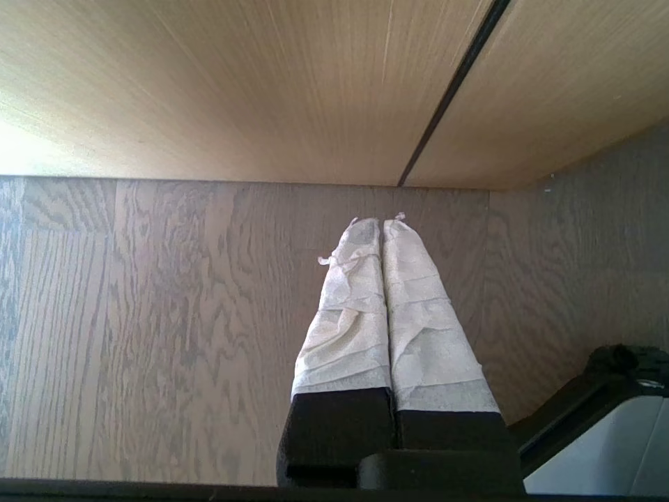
The spot at pixel (186, 268) has a depth from the camera of 63 cm.
In the depth comparison of the spot at pixel (145, 346) and the dark groove seen at (444, 98), the closer one is the dark groove seen at (444, 98).
From the camera's viewpoint, the closer of the spot at pixel (171, 107) and the spot at pixel (554, 241) is the spot at pixel (171, 107).
Along the camera's viewing axis, the spot at pixel (428, 173) is 52 cm out.
